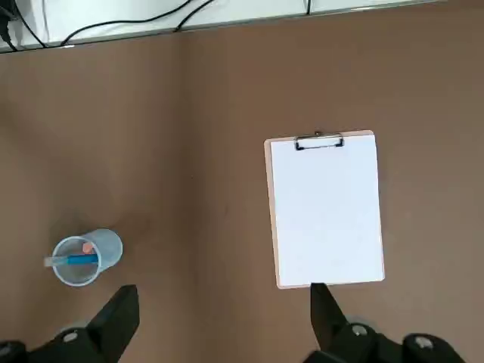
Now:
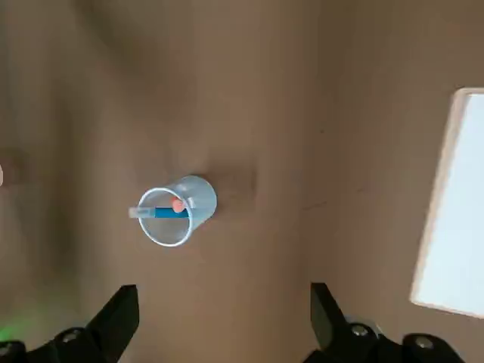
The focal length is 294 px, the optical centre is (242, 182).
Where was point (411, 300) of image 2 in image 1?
[277, 287]
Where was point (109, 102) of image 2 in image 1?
[19, 181]
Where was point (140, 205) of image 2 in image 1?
[54, 254]
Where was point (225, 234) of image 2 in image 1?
[133, 272]
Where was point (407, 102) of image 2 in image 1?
[239, 152]
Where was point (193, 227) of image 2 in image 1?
[102, 264]
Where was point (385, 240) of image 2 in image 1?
[249, 246]
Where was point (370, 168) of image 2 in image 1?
[228, 197]
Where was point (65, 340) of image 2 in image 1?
on the gripper
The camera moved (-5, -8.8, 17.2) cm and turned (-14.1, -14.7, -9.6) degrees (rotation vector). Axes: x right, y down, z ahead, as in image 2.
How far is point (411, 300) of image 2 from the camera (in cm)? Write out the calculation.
In image 1: (277, 287)
Lens distortion: small
Without the rotation = (277, 287) rotated by (14.1, 14.7, 9.6) degrees = (341, 225)
Disparity in y = 225 − 300 = -75 px
Pixels from centre = 225 − 182 = 43 px
Depth = (focal length × move down − pixels from centre × move ahead) ÷ disparity = (294 × (-8.8) − 43 × 17.2) ÷ (-75) = (-2587.2 − 739.6) ÷ (-75) = -3326.8 ÷ (-75) = 44.4 cm
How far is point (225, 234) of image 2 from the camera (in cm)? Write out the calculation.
In image 1: (133, 272)
Lens distortion: small
Without the rotation = (133, 272) rotated by (14.1, 14.7, 9.6) degrees = (209, 183)
Disparity in y = 183 − 234 = -51 px
Pixels from centre = 183 − 182 = 1 px
Depth = (focal length × move down − pixels from centre × move ahead) ÷ disparity = (294 × (-8.8) − 1 × 17.2) ÷ (-51) = (-2587.2 − 17.2) ÷ (-51) = -2604.4 ÷ (-51) = 51.1 cm
